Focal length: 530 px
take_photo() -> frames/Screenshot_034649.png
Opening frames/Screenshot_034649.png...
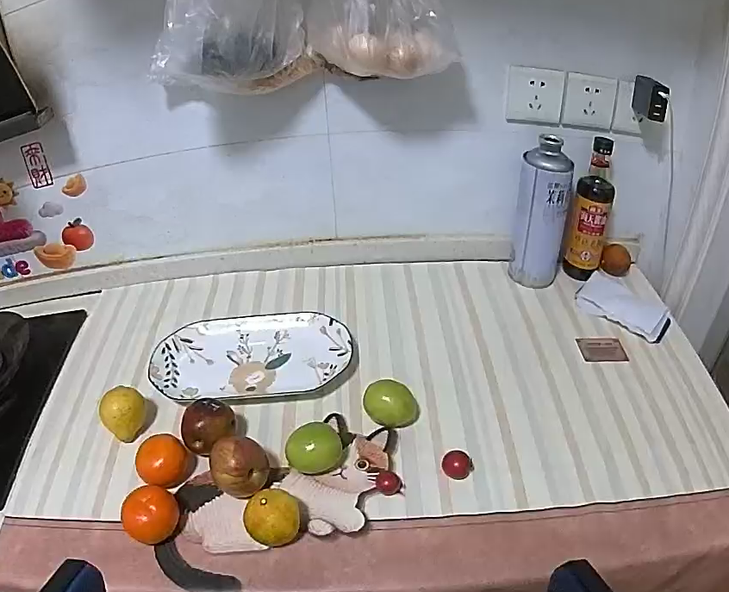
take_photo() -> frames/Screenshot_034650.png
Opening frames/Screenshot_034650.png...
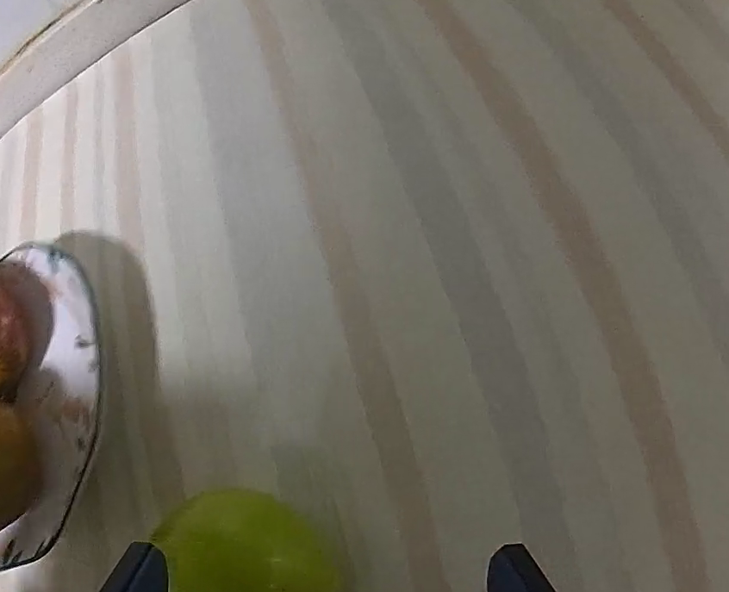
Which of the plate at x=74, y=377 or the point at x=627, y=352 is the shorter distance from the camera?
The point at x=627, y=352.
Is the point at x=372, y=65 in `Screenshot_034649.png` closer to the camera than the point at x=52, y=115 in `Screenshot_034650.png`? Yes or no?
No.
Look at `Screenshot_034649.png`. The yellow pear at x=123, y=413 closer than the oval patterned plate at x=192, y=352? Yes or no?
Yes.
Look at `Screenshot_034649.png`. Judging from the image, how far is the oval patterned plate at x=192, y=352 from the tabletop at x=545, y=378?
~499 millimeters.
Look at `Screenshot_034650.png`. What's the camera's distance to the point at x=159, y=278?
~234 millimeters.
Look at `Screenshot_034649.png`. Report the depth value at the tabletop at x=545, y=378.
~696 millimeters.
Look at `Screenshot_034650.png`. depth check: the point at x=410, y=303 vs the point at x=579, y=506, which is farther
The point at x=410, y=303.
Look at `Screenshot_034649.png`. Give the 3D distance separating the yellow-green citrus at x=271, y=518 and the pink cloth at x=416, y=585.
~160 millimeters.
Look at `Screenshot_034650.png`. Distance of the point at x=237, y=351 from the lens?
~209 millimeters.
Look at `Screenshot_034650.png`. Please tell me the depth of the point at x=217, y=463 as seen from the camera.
~195 millimeters.
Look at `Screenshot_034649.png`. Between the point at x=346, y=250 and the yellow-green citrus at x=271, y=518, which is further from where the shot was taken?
The point at x=346, y=250.
